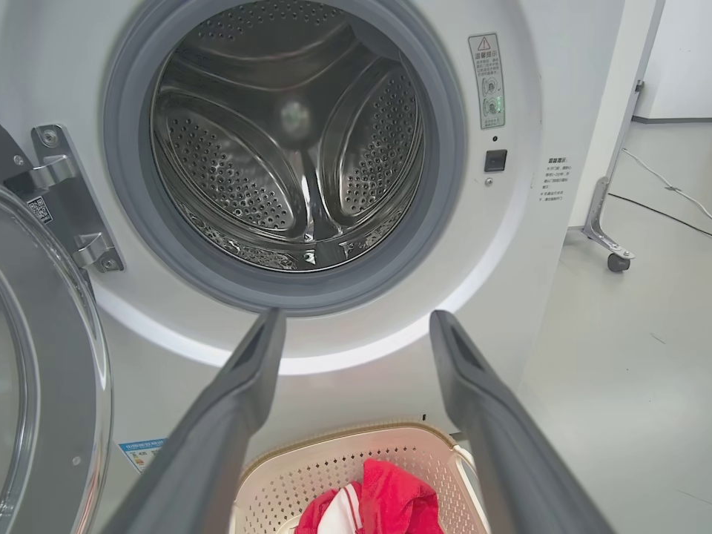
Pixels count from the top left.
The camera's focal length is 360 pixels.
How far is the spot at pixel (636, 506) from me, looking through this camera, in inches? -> I'd estimate 18.7 in.
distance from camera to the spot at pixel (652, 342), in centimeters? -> The spot at pixel (652, 342) sits about 76.1 cm away.
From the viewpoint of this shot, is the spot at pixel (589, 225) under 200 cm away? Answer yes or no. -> Yes.
